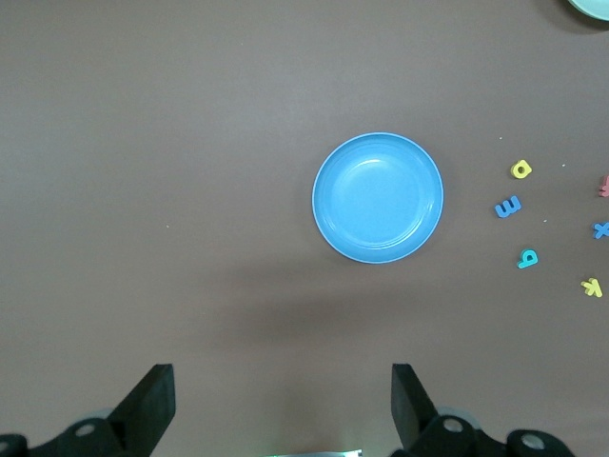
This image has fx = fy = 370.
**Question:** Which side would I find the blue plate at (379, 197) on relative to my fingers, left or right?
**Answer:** Right!

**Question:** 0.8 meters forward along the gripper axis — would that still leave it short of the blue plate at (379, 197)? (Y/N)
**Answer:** N.

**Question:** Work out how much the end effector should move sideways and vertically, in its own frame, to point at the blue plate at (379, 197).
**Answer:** Right 0.120 meters; up 0.080 meters.

